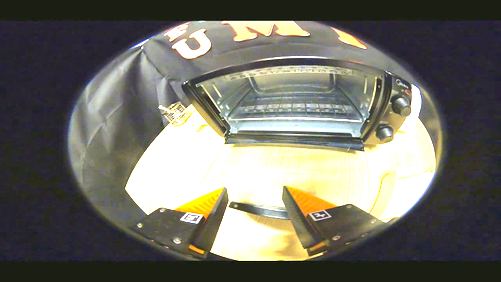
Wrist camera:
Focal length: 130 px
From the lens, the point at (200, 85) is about 21.8 cm away.
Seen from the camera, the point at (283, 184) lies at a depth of 21.1 cm.
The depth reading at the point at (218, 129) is 32.7 cm.
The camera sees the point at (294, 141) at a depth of 24.7 cm.
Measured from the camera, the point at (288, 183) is 20.9 cm away.
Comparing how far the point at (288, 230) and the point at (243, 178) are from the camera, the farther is the point at (243, 178).
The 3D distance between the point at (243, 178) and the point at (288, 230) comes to 14.5 cm.
